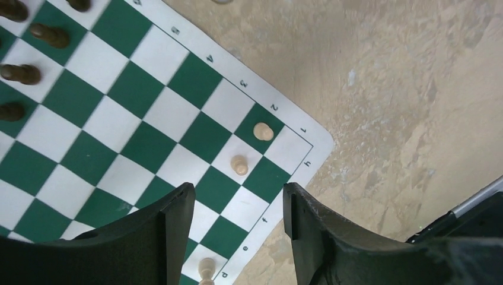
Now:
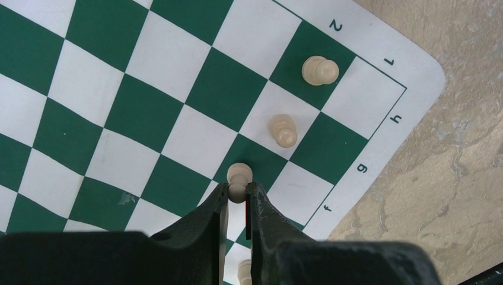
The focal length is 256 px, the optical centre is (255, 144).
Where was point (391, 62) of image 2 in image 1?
[304, 130]
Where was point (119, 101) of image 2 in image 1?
[133, 137]
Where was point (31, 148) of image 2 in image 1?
[58, 164]
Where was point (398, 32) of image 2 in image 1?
[308, 114]
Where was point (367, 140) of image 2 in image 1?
[290, 175]
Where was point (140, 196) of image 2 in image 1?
[134, 205]
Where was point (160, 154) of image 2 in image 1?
[155, 175]
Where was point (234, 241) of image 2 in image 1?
[198, 243]
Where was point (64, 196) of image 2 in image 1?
[74, 202]
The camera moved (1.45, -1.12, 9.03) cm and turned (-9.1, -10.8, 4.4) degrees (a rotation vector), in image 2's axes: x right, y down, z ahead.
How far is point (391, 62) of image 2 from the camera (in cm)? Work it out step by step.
Match in image 1: (304, 130)
Lens distortion: small
Without the rotation = (304, 130) rotated by (9.1, 10.8, -4.4) degrees = (355, 80)
Shift in x = 355 - 391 = -36 px
Pixels from centre = 355 - 255 = 100 px
Depth = (focal length × move right - pixels from centre × move ahead) / shift = (256 × 1.45 - 100 × 9.03) / (-36) = (371.2 - 903) / (-36) = -531.8 / (-36) = 14.8 cm
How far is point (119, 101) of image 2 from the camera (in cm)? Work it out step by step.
Match in image 1: (133, 137)
Lens distortion: small
Without the rotation = (133, 137) rotated by (9.1, 10.8, -4.4) degrees = (185, 105)
Shift in x = 185 - 119 = 66 px
Pixels from centre = 185 - 255 = -70 px
Depth = (focal length × move right - pixels from centre × move ahead) / shift = (256 × 1.45 - (-70) × 9.03) / 66 = (371.2 - (-632.1)) / 66 = 1003.3 / 66 = 15.2 cm
